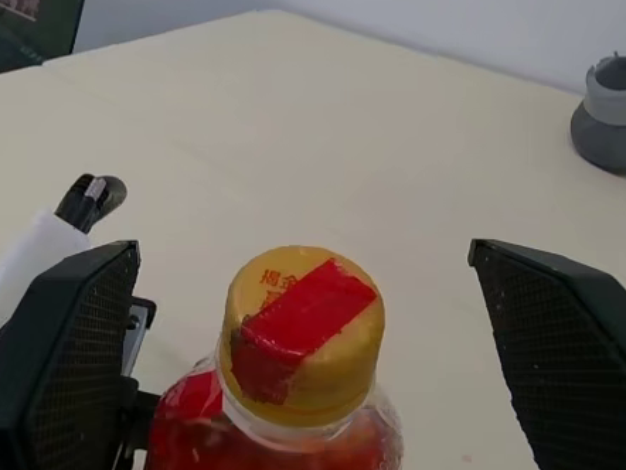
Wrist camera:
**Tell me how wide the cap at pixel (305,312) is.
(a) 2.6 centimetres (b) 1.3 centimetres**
(a)

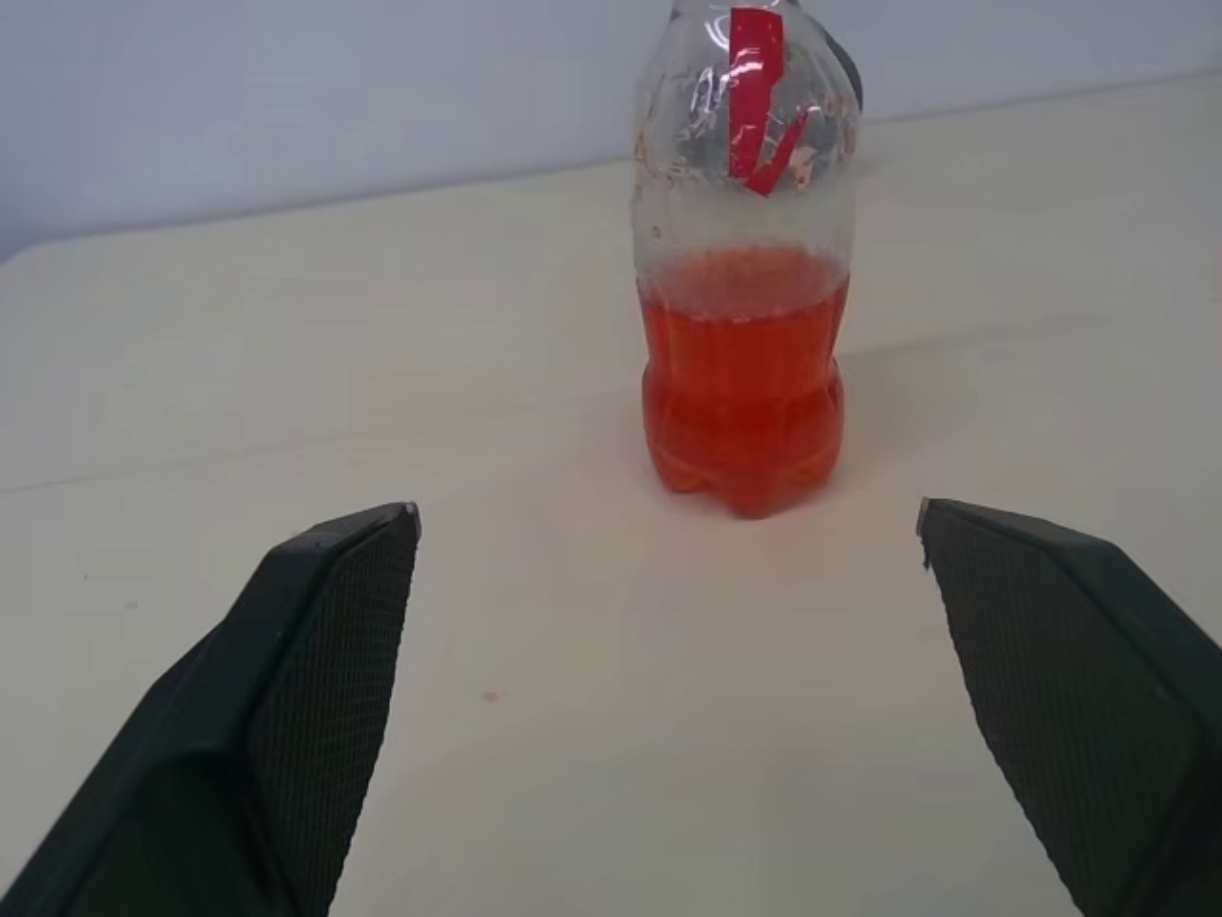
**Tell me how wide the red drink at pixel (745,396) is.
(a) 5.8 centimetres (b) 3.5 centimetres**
(a)

